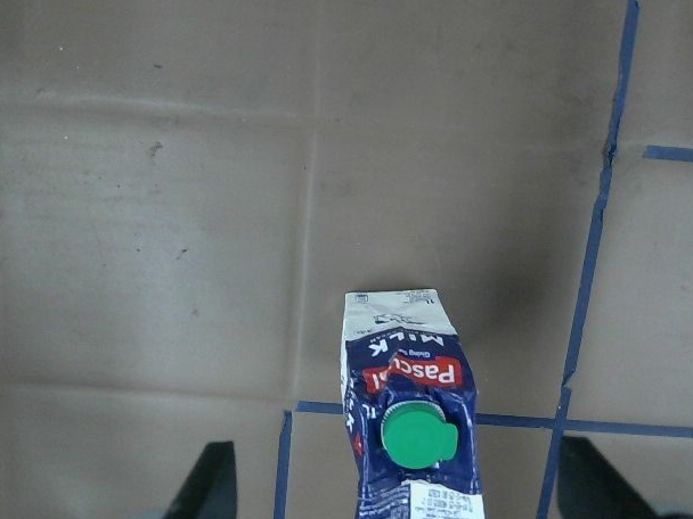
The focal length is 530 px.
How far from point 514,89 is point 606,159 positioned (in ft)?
0.305

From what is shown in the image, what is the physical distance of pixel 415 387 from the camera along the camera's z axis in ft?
0.855

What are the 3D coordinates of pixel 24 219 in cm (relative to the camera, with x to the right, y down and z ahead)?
(-25.5, -3.2, 42.2)

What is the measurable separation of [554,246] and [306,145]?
0.707ft

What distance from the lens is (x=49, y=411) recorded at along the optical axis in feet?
1.499

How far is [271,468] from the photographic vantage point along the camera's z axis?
46.7 centimetres

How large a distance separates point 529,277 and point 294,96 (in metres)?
0.237

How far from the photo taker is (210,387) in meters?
0.451

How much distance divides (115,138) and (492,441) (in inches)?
15.75

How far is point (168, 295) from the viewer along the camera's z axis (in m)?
0.434

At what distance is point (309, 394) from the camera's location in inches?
17.79

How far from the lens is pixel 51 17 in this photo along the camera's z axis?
39.1 centimetres

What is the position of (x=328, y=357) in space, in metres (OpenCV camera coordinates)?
(-0.015, 0.083, 0.445)

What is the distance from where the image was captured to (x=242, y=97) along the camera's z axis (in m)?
0.402

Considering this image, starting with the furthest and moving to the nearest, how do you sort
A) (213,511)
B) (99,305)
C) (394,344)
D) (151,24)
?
(99,305) > (151,24) > (394,344) > (213,511)

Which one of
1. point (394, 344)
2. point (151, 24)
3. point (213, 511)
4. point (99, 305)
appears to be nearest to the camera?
point (213, 511)

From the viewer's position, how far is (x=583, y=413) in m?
0.454

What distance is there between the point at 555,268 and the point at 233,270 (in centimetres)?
26.3

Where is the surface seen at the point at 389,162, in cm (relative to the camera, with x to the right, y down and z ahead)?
(3.3, -7.6, 41.1)

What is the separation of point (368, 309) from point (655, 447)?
11.74 inches

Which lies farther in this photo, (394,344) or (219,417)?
(219,417)

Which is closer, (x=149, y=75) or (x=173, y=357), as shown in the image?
(x=149, y=75)

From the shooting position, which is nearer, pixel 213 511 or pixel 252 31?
pixel 213 511
